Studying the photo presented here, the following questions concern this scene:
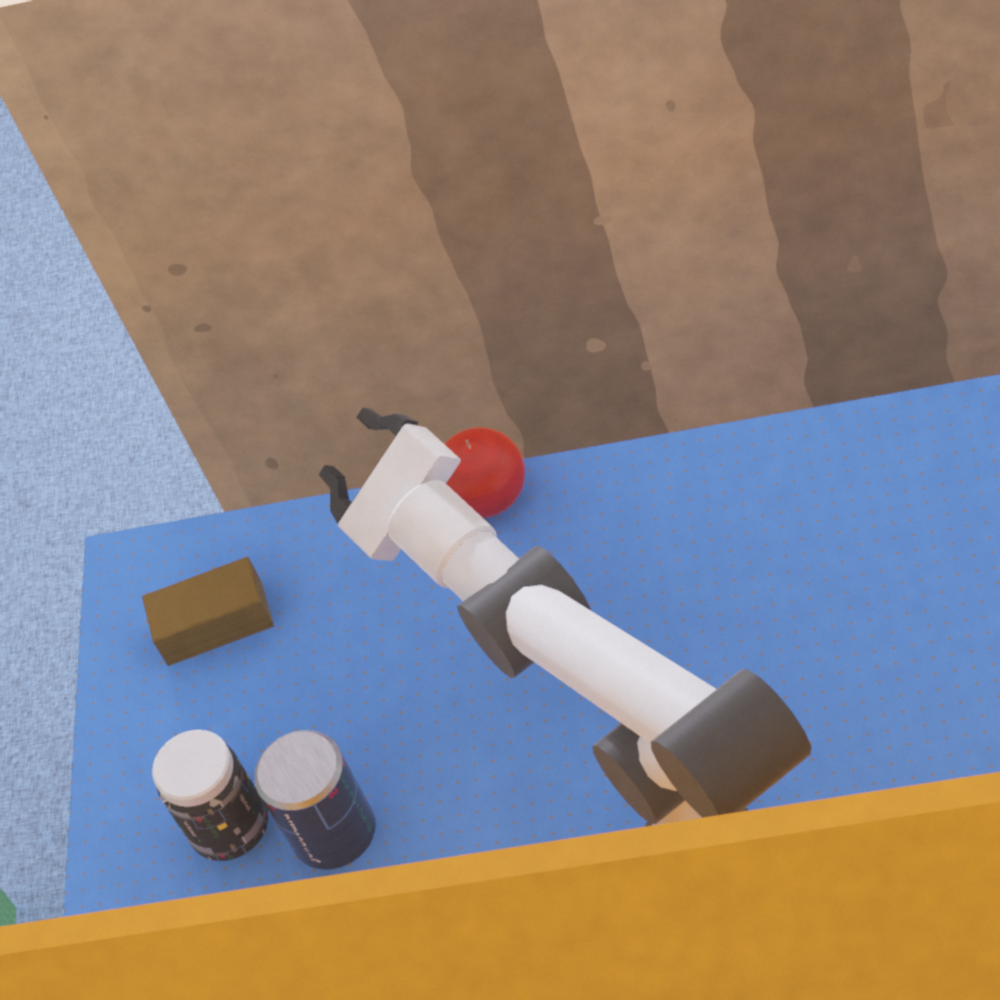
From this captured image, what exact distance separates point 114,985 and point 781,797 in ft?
2.183

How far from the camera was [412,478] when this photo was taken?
2.291m

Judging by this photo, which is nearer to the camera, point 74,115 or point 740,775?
point 740,775

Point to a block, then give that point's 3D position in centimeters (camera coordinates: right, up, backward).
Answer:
[207, 611], at (-25.6, -9.8, -241.9)

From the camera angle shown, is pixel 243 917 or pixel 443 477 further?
pixel 443 477

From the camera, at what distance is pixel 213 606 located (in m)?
2.421

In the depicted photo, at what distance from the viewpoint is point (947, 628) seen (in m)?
2.287

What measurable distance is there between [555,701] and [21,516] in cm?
132.6

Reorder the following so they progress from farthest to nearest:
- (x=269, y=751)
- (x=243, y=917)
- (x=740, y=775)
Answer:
(x=269, y=751), (x=740, y=775), (x=243, y=917)

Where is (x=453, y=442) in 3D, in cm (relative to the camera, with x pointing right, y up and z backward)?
(-4.1, 5.1, -243.0)

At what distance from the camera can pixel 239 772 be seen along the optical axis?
2.261 meters

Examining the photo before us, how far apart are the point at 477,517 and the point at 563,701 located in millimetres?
182

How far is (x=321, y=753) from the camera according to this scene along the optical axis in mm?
2225

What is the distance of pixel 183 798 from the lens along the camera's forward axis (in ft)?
7.330

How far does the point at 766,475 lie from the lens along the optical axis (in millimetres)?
2420

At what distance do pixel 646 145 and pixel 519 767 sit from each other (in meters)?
0.681

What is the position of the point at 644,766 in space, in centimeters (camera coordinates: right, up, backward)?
(10.6, -19.5, -202.5)

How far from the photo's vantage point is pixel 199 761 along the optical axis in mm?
2250
